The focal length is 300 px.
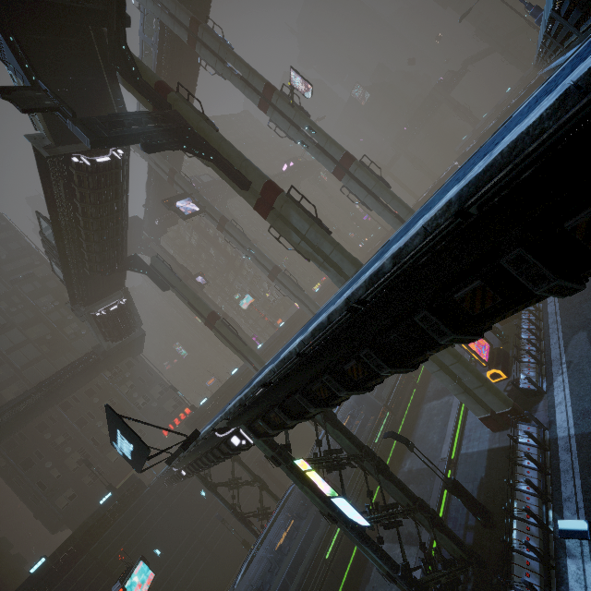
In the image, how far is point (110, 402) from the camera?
41.8 metres

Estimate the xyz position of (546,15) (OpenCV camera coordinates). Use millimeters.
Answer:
(10108, -11300, 11914)

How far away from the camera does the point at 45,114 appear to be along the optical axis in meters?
16.2

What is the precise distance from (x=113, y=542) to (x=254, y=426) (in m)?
28.7

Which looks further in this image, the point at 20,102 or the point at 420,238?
the point at 20,102

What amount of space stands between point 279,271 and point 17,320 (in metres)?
38.9

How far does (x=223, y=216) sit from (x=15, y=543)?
79.3 metres

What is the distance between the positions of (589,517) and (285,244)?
2700 inches

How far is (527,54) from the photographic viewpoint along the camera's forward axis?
7800 centimetres

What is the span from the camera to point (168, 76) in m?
32.3

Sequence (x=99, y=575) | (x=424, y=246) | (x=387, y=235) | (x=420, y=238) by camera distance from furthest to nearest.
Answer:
(x=387, y=235) > (x=99, y=575) > (x=424, y=246) > (x=420, y=238)

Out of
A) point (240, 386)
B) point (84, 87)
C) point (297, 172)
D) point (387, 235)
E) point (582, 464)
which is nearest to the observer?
point (582, 464)

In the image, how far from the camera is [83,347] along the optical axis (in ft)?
140

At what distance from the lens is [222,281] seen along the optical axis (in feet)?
250

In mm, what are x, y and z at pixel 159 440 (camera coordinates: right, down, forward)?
(-19215, 20518, 41688)

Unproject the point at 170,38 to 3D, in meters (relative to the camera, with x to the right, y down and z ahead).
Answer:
(-12.59, -25.88, 29.73)

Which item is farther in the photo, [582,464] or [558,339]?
[558,339]

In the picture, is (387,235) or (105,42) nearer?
(105,42)

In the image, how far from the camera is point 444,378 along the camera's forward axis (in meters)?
16.8

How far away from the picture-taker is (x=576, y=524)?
19.1ft

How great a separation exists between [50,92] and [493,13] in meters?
112

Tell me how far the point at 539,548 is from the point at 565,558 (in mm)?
711

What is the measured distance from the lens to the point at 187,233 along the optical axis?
7469cm
